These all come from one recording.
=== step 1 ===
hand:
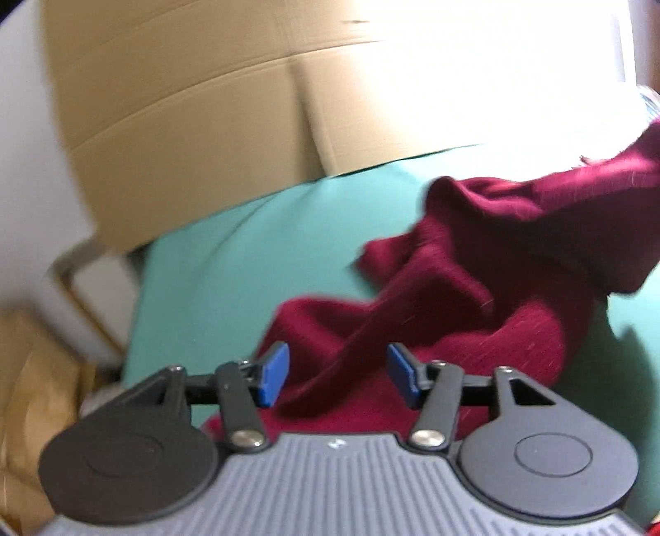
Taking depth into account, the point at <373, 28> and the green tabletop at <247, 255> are 45.8 cm apart.
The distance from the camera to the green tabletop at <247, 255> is 42.4 cm.
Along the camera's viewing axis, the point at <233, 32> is 37.7 cm out.
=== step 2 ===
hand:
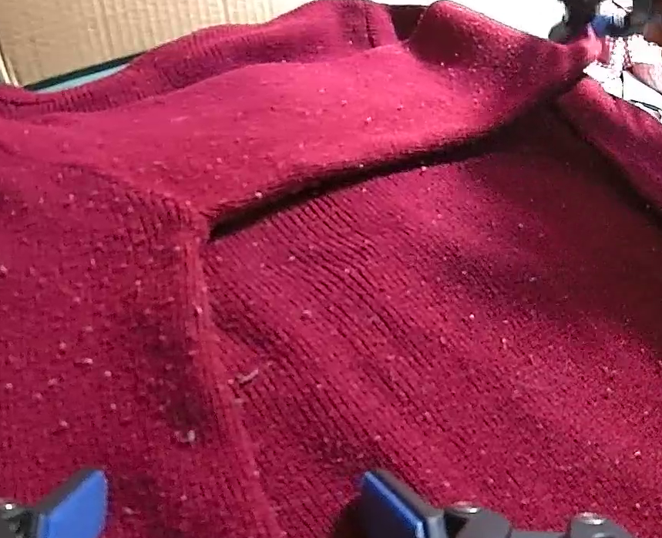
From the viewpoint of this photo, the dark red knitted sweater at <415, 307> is 20.6 cm away.
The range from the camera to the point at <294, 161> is 25.2 cm.
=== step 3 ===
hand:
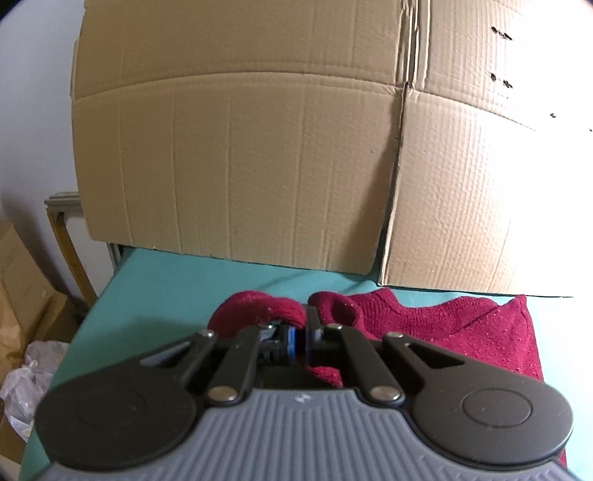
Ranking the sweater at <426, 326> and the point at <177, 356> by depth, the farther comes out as the sweater at <426, 326>.
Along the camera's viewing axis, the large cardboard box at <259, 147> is 29.5 cm out.
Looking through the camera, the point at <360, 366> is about 7.0 cm away.
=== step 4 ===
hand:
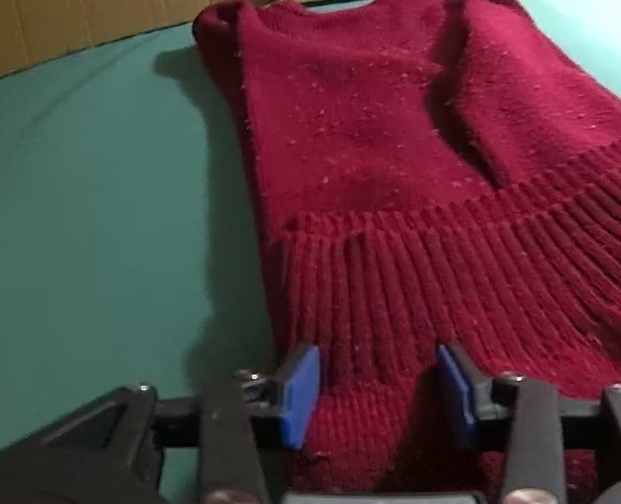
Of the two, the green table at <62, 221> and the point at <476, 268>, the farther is the green table at <62, 221>.
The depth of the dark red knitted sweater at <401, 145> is 24.9 cm.
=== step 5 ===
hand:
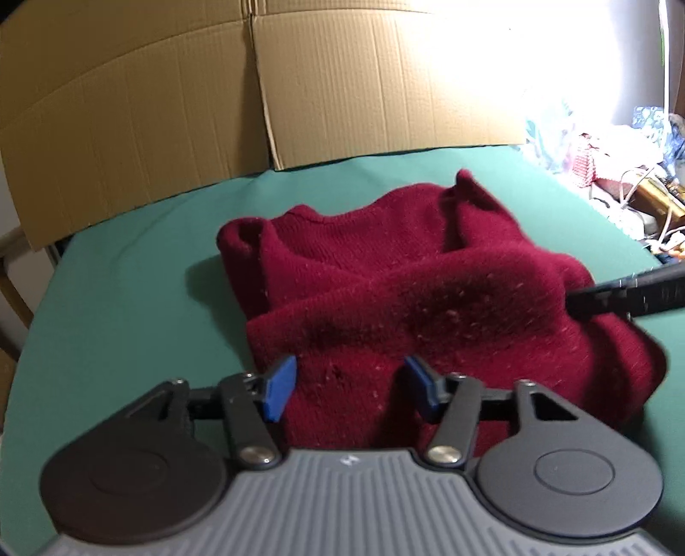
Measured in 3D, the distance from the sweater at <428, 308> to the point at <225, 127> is 37.7 cm.
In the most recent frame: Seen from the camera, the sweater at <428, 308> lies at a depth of 15.4 cm.
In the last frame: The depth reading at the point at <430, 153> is 45.7 cm.
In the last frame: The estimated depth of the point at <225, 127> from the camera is 37.7 cm.
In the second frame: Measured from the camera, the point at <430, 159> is 28.1 cm away.
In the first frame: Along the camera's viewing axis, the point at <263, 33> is 39.0 cm out.
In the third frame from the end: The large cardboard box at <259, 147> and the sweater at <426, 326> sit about 27.8 cm from each other.
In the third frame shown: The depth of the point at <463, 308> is 29.8 cm.
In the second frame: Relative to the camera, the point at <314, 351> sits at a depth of 18.7 cm.
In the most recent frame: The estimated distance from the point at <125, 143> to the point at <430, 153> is 45.5 cm.
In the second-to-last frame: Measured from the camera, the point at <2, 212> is 28.6 cm away.
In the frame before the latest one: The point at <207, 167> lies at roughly 28.9 cm from the camera.
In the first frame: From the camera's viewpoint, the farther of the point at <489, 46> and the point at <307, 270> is the point at <489, 46>.
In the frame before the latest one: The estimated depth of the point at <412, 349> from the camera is 14.8 cm.
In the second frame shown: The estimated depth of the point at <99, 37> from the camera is 37.5 cm.
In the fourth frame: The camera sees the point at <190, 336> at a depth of 21.0 cm.
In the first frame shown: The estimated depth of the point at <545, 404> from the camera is 6.8 cm.
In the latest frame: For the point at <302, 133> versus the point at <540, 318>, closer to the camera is the point at <540, 318>.
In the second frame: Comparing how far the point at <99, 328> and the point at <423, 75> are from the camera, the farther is the point at <423, 75>.
